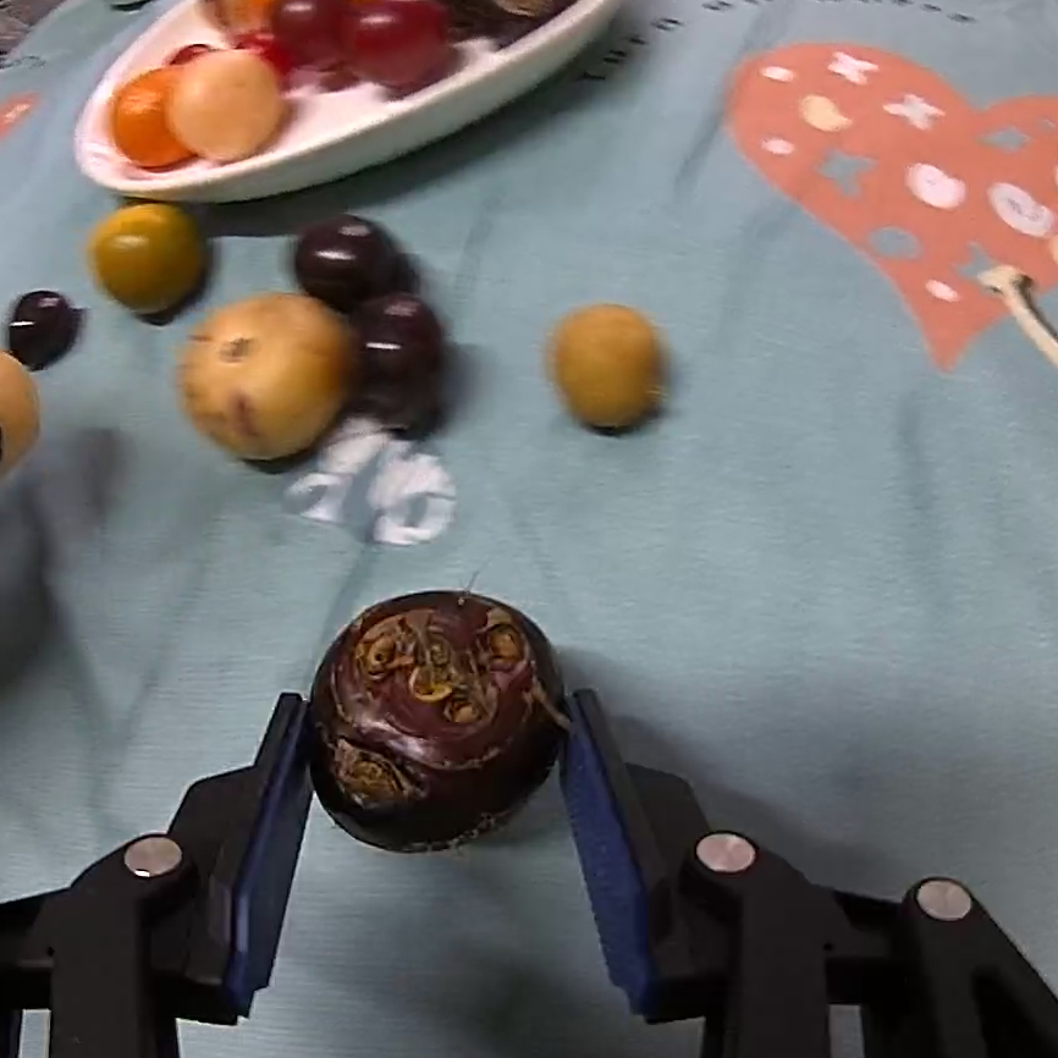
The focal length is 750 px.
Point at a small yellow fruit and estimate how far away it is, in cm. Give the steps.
Pixel: (605, 356)
Edge pixels: (605, 304), (605, 429)
Apparent size = 429 - 304 = 125 px
True size: about 2.8 cm
Depth = focal length * true size / apparent size = 750 * 2.8 / 125 = 16.8 cm
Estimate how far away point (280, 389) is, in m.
0.176
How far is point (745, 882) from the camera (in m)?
0.071
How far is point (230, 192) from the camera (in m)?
0.223
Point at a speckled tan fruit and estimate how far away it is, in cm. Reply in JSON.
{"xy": [224, 108], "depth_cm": 23.7}
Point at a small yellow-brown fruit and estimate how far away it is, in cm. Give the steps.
Pixel: (265, 373)
Edge pixels: (219, 443), (314, 300)
Apparent size = sqrt((314 - 219)^2 + (443 - 300)^2) = 172 px
True size: about 4.4 cm
Depth = focal length * true size / apparent size = 750 * 4.4 / 172 = 19.2 cm
